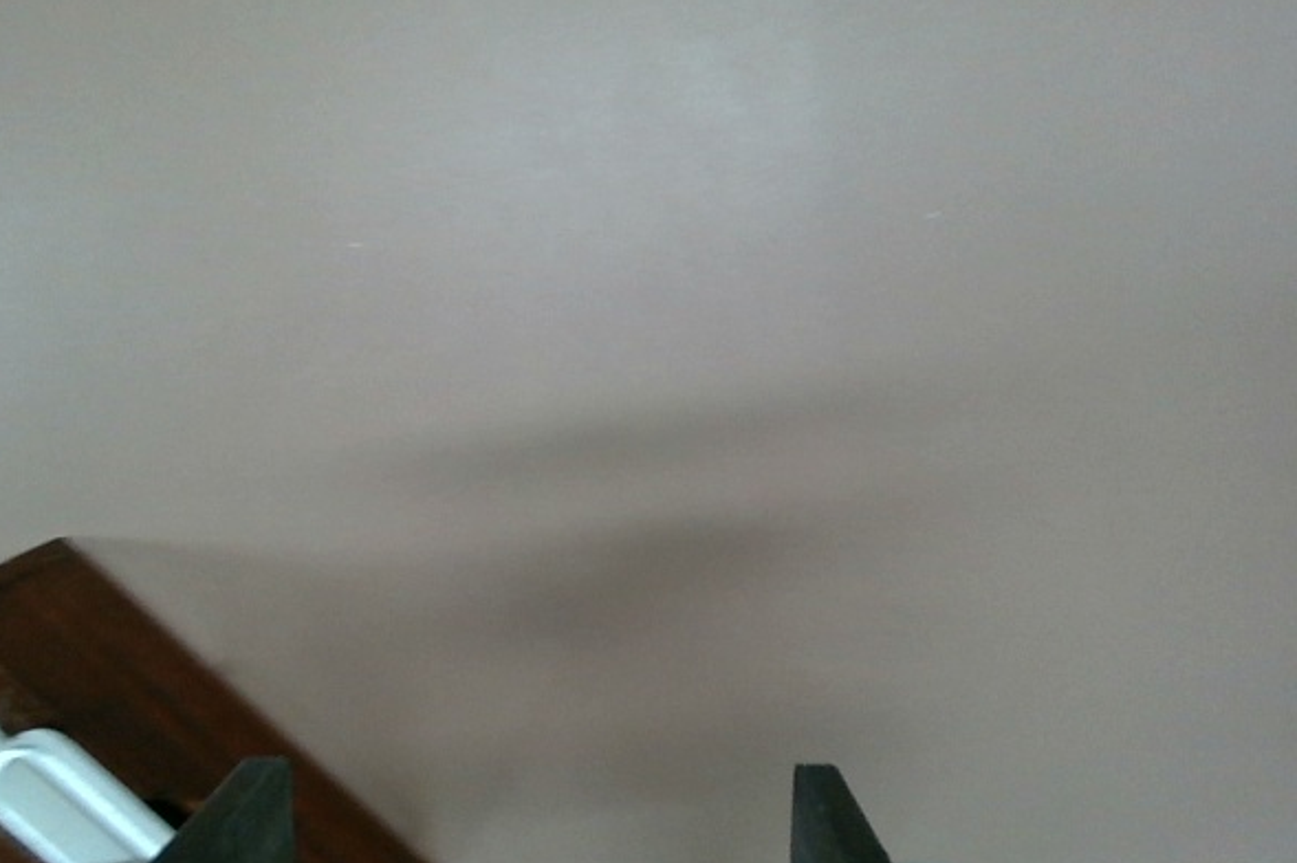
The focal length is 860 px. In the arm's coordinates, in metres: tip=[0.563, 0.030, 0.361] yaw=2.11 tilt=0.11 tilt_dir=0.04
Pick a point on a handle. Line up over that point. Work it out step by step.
Handle: pixel (29, 782)
Going straight down, the gripper lands at: (606, 392)
Gap right in the image ~ -0.271 m
Gap up in the image ~ -0.159 m
Image right, in the arm's axes = (cos(yaw), sin(yaw)) = (cos(2.11), sin(2.11)) = (-0.513, 0.858)
Image up, in the arm's axes = (-sin(yaw), cos(yaw)) = (-0.858, -0.513)
Move = gap right * image right + gap up * image up = -0.271 * (-0.513, 0.858) + (-0.159) * (-0.858, -0.513) = (0.275, -0.151) m
New position = tip + move = (0.563, 0.030) + (0.275, -0.151) = (0.838, -0.121) m
Length of the move = sqrt(0.275**2 + (-0.151)**2) = 0.314 m
Already lined up (within 0.02 m)? 0.314 >= 0.02, so no
